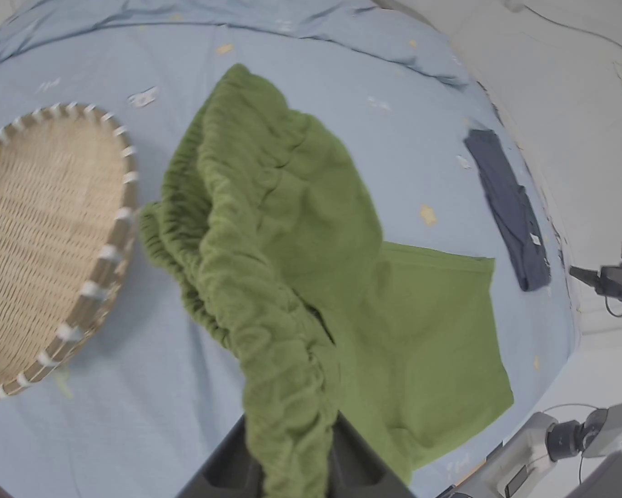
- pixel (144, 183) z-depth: 22.1 cm
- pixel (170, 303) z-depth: 19.5 cm
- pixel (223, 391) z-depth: 18.6 cm
